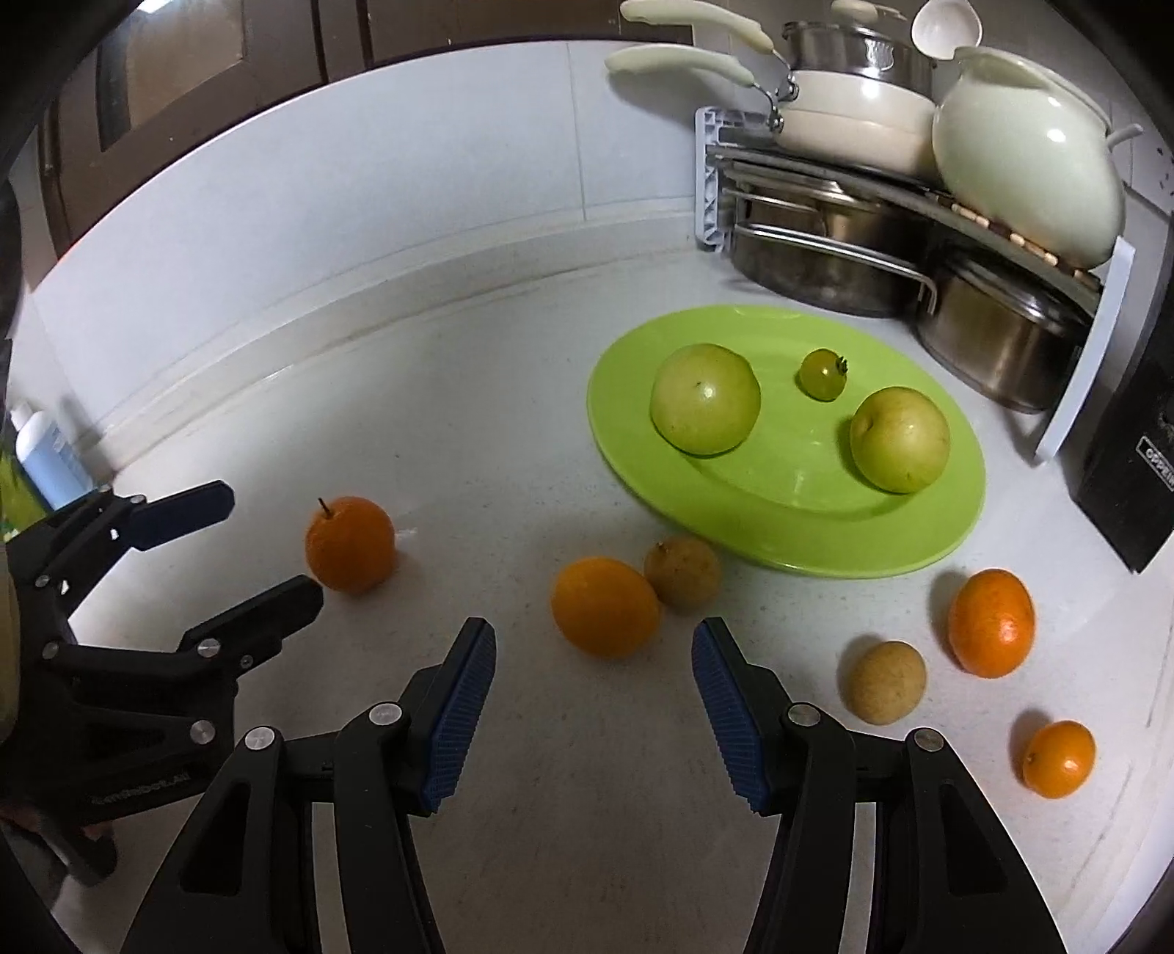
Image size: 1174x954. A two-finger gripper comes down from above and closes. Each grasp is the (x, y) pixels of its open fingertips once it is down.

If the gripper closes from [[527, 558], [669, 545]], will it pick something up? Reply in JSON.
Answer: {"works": false, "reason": "misses"}

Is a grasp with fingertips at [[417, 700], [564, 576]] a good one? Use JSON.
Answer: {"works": false, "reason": "finger_hits_object"}

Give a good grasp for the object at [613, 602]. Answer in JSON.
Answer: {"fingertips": [[528, 633], [685, 613]]}

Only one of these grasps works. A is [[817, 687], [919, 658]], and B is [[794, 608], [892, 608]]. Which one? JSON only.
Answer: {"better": "A", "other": "misses"}

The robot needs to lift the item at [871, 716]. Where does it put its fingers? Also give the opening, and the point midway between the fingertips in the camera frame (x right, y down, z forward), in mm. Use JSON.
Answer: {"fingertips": [[842, 636], [910, 745]], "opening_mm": 49, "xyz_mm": [98, 64, 125]}

